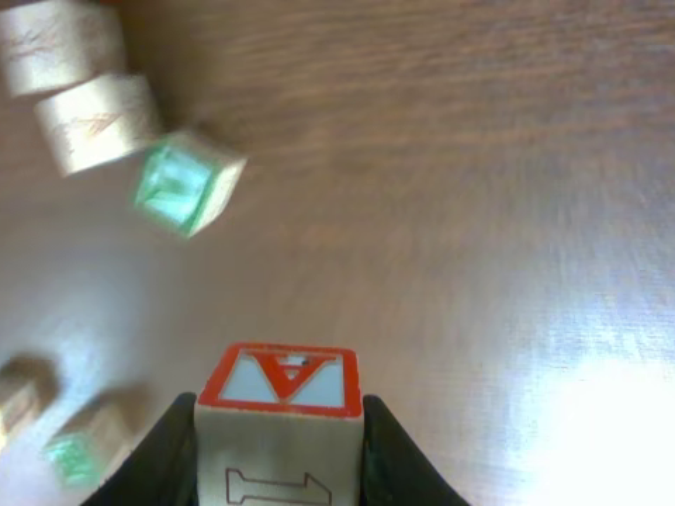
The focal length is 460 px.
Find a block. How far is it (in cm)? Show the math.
Pixel: (277, 405)
Edges: (194, 424), (363, 424)
Span in pixels = 363 - 194 = 169 px
Actual span ≈ 2.9 cm
Distance = focal length · actual span / span in pixels = 460 · 2.9 / 169 = 7.9 cm
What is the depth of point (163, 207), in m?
0.19
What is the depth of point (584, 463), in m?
0.21
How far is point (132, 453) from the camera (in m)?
0.07
